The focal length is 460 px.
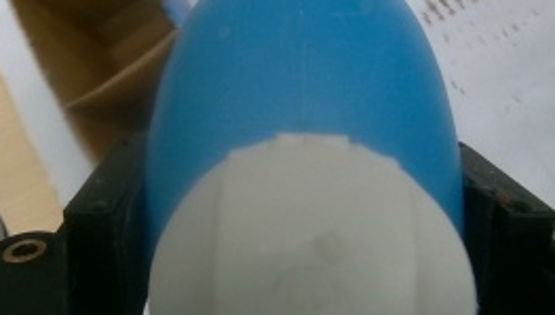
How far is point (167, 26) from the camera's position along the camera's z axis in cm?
45.1

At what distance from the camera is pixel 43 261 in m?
0.065

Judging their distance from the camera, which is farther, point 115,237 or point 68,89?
point 68,89

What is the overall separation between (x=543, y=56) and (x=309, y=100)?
0.463 metres

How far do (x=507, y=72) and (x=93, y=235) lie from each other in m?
0.462

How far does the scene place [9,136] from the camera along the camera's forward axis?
0.488 meters

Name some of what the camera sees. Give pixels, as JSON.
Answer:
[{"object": "bottle", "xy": [298, 89]}]

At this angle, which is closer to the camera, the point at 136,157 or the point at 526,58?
the point at 136,157

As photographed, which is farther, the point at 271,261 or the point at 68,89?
the point at 68,89

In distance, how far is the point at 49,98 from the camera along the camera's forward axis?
47.3 centimetres

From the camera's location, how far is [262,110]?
0.065m

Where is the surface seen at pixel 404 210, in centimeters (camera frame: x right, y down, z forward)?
(1.5, 0.6, 5.8)

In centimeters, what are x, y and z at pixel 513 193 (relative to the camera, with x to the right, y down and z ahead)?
(3.9, 0.6, 7.9)

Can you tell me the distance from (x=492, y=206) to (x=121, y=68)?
0.438 m

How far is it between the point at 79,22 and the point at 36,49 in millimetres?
115

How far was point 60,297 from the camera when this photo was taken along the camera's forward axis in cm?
5.8

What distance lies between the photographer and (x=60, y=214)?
498 mm

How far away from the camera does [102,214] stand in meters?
0.069
